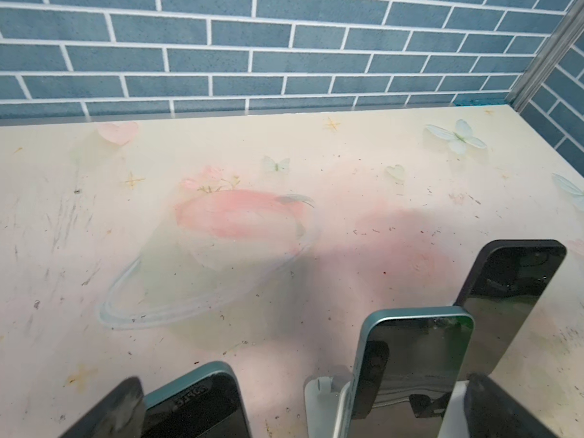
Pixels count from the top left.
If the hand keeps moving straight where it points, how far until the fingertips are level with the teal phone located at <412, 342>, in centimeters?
roughly 7.3 cm
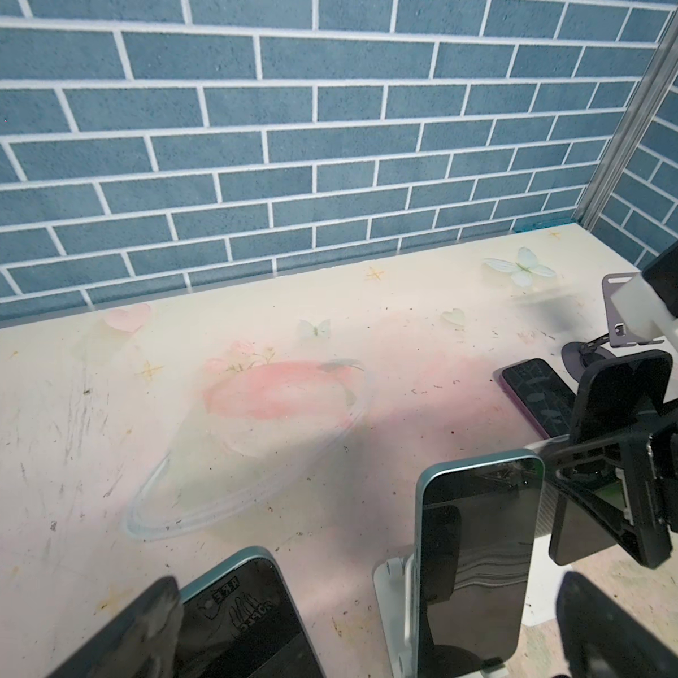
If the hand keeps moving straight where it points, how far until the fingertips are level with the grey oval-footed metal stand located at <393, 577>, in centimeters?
roughly 14.8 cm
